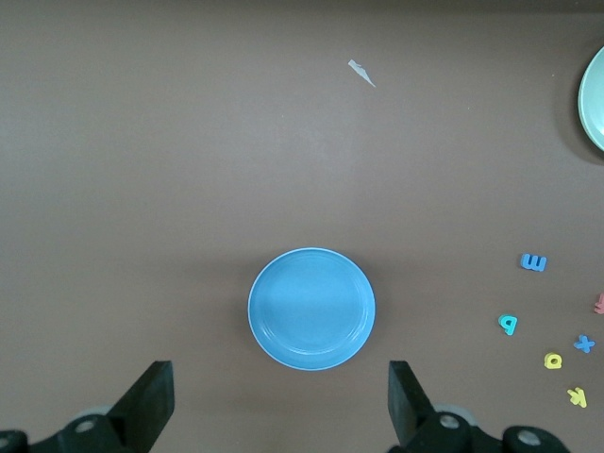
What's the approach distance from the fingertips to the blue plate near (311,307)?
Around 16.3 inches to go.
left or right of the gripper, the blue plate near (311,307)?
For the blue plate near (311,307), it's right.
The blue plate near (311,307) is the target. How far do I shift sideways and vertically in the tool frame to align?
The gripper should go 0.8 inches right and 3.8 inches down.
